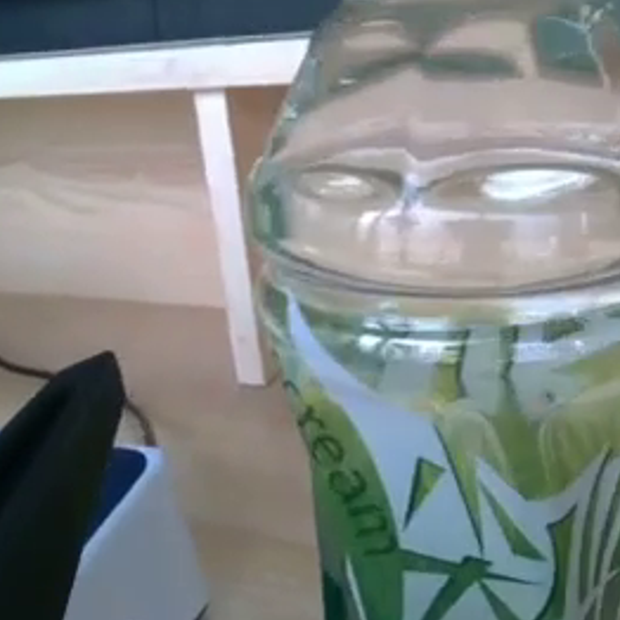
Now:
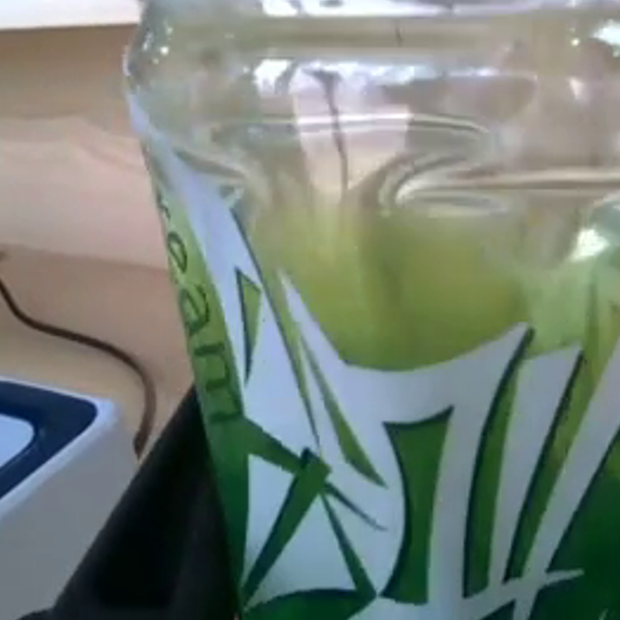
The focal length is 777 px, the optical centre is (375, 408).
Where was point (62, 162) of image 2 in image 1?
[15, 207]
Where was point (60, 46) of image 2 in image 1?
[5, 99]
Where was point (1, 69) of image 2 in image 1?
out of view
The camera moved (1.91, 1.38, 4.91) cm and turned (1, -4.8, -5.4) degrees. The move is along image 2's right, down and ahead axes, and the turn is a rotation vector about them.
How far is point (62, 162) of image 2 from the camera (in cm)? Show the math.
Match in image 1: (15, 207)
Lens distortion: small
Without the rotation = (15, 207) rotated by (-1, 4.8, 5.4) degrees = (111, 199)
Shift in x = 111 − 62 = 49 px
Pixels from centre = 111 − 375 = -264 px
Depth = (focal length × move right − pixels from centre × move ahead) ÷ shift = (777 × 1.91 − (-264) × 4.91) ÷ 49 = (1484.07 − (-1296.24)) ÷ 49 = 2780.31 ÷ 49 = 56.7 cm
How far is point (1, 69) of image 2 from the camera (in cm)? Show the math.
Match in image 1: out of view, so can't triangulate
Estimated depth ≈ 55.0 cm
